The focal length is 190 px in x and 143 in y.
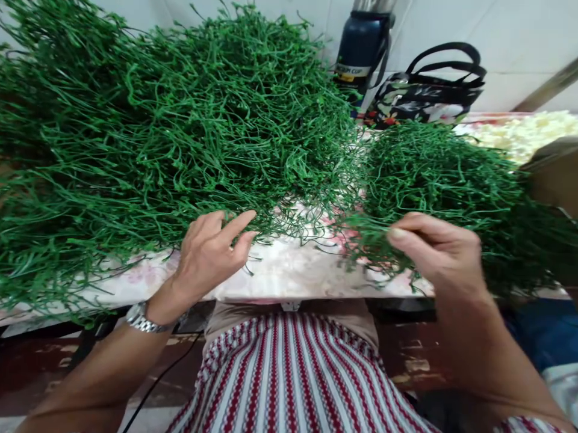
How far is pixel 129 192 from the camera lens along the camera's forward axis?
30.4 cm

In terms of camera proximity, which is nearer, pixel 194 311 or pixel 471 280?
pixel 471 280

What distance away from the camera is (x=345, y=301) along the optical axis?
441 millimetres

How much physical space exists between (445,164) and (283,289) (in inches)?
13.46

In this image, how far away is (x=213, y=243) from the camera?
0.208m

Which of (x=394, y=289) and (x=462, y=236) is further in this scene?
(x=394, y=289)

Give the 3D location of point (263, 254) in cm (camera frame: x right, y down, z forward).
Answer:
(-4.3, 8.2, 31.8)

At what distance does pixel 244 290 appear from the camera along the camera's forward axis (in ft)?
0.936

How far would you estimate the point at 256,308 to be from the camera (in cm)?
43.5

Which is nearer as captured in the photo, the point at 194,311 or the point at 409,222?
the point at 409,222

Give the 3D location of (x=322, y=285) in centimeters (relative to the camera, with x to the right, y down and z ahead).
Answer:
(5.1, 14.0, 29.2)

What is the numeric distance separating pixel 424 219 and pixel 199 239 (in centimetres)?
23.3

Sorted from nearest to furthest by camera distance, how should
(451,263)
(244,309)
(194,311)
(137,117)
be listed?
(451,263), (137,117), (244,309), (194,311)

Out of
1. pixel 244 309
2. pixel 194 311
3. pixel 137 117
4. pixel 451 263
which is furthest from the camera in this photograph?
pixel 194 311

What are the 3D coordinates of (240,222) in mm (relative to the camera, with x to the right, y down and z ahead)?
(-59, 9, 231)

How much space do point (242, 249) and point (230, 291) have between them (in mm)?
110

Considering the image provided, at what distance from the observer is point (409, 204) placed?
288 millimetres

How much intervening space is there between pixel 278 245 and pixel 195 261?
145 millimetres

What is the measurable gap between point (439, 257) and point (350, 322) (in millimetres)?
361

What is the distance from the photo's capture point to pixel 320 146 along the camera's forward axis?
31.7 centimetres

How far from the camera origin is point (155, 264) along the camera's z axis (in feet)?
1.013

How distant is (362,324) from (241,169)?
19.45 inches

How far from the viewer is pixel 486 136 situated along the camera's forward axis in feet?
1.549
